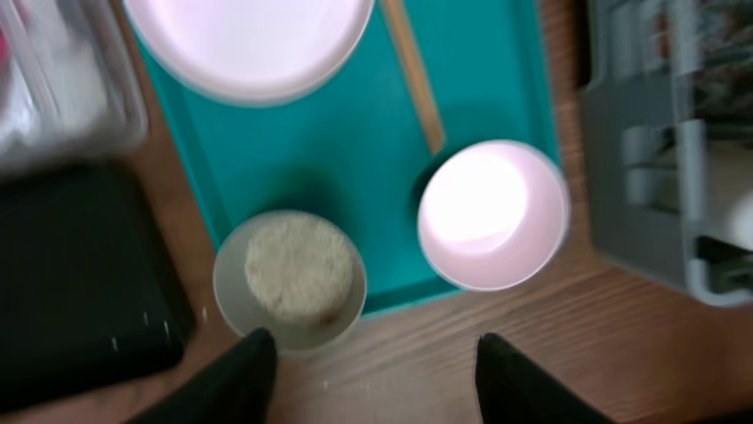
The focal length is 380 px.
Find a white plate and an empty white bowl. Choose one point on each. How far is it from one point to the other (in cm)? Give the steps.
White plate: at (254, 42), depth: about 30.0 cm
Empty white bowl: at (492, 214), depth: about 33.8 cm
Gap across the image: about 24.0 cm
Depth gap = 33.8 - 30.0 = 3.8 cm
Distance = sqrt(gap across the image^2 + depth gap^2) = sqrt(24.0^2 + 3.8^2) = 24.3 cm
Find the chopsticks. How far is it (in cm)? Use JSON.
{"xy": [411, 77], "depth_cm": 30.8}
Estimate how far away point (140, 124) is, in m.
0.304
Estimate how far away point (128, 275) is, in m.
0.337
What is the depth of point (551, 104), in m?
0.313
